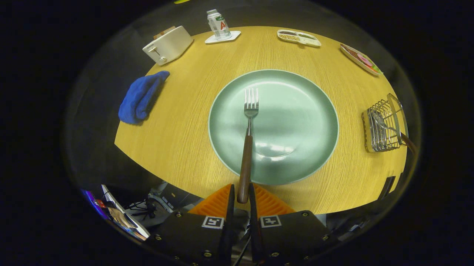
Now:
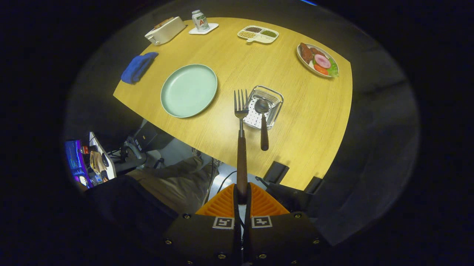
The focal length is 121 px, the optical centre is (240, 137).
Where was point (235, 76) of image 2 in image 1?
[328, 86]
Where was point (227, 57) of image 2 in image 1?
[294, 61]
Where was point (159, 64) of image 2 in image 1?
[176, 85]
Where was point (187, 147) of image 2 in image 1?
hidden
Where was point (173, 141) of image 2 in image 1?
hidden
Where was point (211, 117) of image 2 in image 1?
[334, 159]
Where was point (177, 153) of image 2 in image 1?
hidden
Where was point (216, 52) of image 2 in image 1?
[274, 56]
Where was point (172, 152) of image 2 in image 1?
hidden
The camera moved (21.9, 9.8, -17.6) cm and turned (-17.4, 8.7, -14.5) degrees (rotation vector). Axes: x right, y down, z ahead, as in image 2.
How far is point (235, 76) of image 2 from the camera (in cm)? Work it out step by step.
In image 1: (328, 86)
Lens distortion: too large to triangulate
Depth by eye ≈ 35.9 cm
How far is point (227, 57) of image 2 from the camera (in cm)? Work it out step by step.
In image 1: (294, 61)
Lens distortion: too large to triangulate
Depth by eye ≈ 35.5 cm
